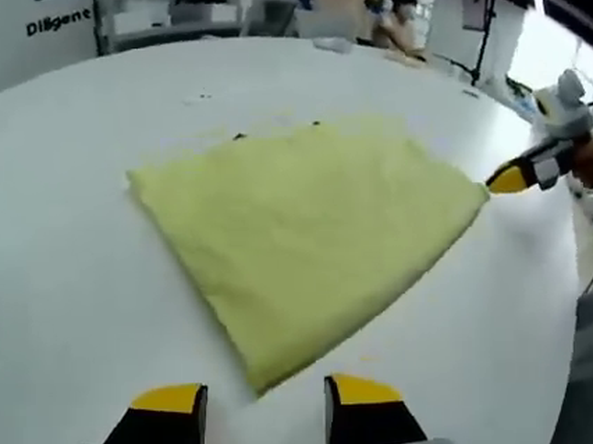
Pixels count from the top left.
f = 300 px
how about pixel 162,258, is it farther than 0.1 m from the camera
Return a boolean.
true
